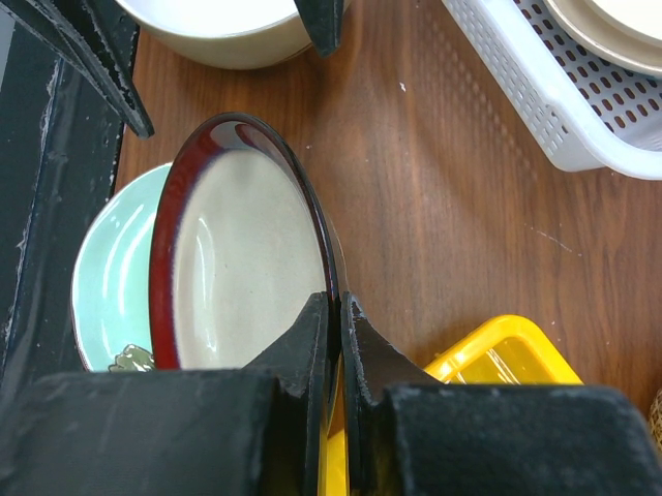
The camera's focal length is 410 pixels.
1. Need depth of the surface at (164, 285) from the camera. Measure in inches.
approx. 10.2 inches
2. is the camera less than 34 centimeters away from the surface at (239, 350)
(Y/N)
Y
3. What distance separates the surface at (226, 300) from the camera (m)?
approx. 0.227 meters
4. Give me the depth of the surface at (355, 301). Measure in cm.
approx. 13.5 centimeters
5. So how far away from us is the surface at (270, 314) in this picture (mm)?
approx. 199 millimeters
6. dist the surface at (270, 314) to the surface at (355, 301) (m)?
approx. 0.076 meters
